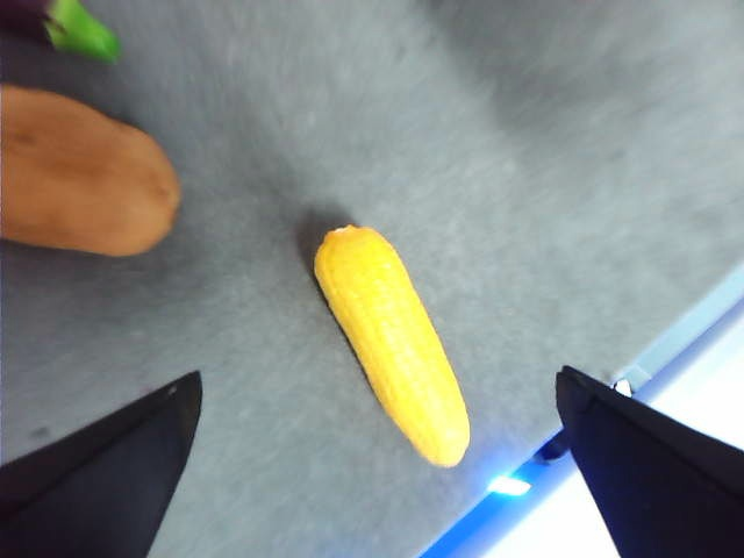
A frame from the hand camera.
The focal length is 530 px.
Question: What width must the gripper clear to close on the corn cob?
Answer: 1.6in

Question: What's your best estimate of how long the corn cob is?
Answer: 5.3in

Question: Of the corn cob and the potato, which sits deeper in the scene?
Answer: The corn cob

